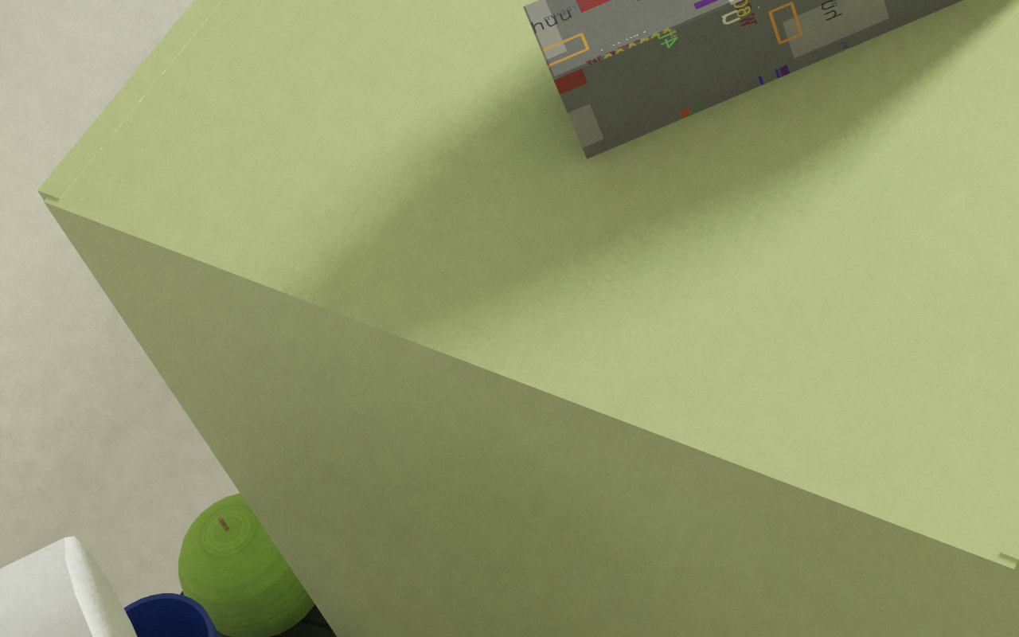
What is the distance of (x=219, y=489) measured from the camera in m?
2.723

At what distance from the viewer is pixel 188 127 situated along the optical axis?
1066 mm

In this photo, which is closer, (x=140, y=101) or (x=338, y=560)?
(x=140, y=101)

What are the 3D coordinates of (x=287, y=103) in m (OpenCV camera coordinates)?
(-0.088, -0.085, 1.057)

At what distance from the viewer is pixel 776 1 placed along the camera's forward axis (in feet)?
3.141

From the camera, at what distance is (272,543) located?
1.397 metres

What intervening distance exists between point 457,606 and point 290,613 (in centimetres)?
25.1

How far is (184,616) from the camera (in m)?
1.353

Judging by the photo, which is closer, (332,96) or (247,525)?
(332,96)

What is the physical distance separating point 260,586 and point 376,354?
428 mm

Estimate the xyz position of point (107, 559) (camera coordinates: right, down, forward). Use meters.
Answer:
(-0.409, 0.245, 2.711)

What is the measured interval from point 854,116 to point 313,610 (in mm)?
583

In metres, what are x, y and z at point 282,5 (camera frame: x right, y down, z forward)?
(-0.093, -0.129, 1.094)

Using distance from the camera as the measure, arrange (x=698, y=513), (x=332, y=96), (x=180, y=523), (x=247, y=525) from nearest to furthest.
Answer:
(x=698, y=513), (x=332, y=96), (x=247, y=525), (x=180, y=523)

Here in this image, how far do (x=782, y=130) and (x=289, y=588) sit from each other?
52.4 cm

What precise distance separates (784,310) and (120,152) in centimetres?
29.9

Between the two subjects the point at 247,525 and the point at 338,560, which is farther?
the point at 247,525

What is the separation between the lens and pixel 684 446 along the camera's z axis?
0.900 metres

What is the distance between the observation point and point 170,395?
282.1cm

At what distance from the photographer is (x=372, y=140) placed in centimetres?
103.1

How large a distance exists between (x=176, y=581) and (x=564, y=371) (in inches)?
70.34

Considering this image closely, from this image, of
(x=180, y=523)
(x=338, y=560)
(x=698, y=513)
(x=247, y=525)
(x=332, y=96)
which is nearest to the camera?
(x=698, y=513)

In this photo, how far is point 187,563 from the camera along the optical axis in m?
1.409
